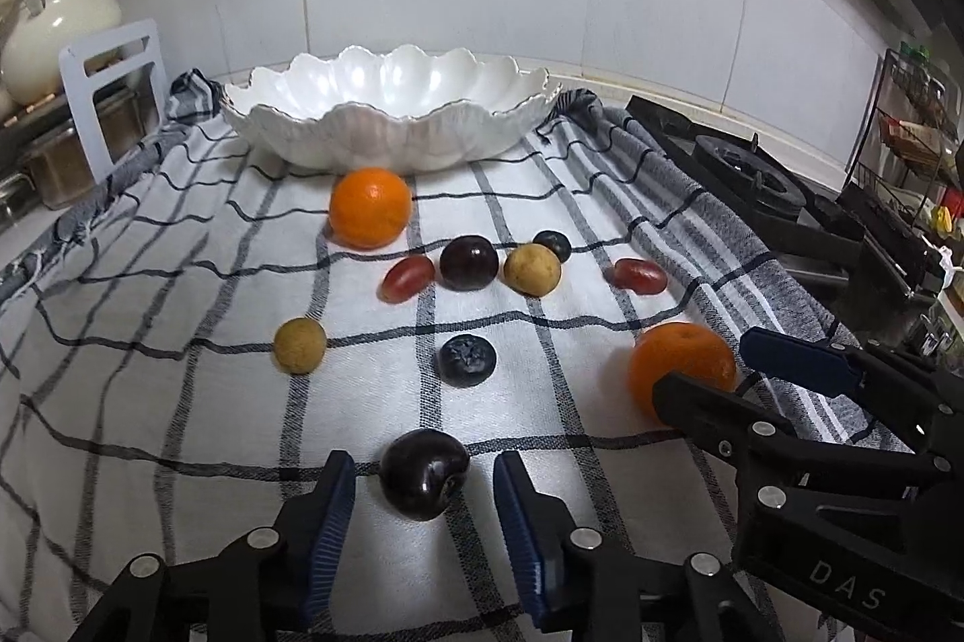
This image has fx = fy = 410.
the dark cherry at x=425, y=483 how wide
Give it in cm. Return JSON.
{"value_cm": 2.6}
Looking at this photo, what's the depth of the scalloped white bowl at x=388, y=99 in cm? Return JSON.
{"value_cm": 38.0}
I'd like to know the distance between the checked cloth at x=159, y=368 and the scalloped white bowl at x=388, y=99. Give it in cm. Return JSON.
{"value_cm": 36.1}
Which of the checked cloth at x=159, y=368 and the dark cherry at x=425, y=483 is at the greater distance from the camera? Return JSON.
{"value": "checked cloth"}
